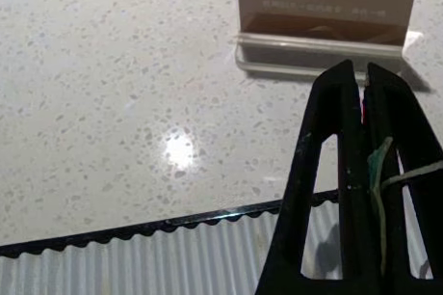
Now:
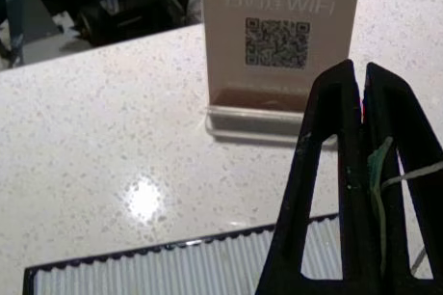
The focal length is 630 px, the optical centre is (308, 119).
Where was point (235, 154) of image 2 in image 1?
[273, 93]
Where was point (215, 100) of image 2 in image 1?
[247, 27]
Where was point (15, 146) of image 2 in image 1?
[1, 82]
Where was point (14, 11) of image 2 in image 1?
out of view
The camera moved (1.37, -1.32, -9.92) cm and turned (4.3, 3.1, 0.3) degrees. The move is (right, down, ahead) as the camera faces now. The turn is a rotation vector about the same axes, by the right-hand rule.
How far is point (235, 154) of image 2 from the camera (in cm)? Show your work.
In image 1: (273, 93)
Lens distortion: small
With the camera's turn undone = (273, 93) rotated by (-4.3, -3.1, -0.3) degrees = (239, 141)
Disparity in y = 141 − 154 = -13 px
Pixels from centre = 141 − 119 = 22 px
Depth = (focal length × move down − pixels from centre × move ahead) ÷ disparity = (630 × (-1.32) − 22 × (-9.92)) ÷ (-13) = (-831.6 − (-218.24)) ÷ (-13) = -613.36 ÷ (-13) = 47.2 cm
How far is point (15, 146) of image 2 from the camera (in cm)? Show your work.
In image 1: (1, 82)
Lens distortion: small
With the camera's turn undone = (1, 82) rotated by (-4.3, -3.1, -0.3) degrees = (-42, 131)
Disparity in x = -42 − 15 = -57 px
Pixels from centre = -42 − 308 = -350 px
Depth = (focal length × move right − pixels from centre × move ahead) ÷ disparity = (630 × 1.37 − (-350) × (-9.92)) ÷ (-57) = (863.1 − 3472) ÷ (-57) = -2608.9 ÷ (-57) = 45.8 cm
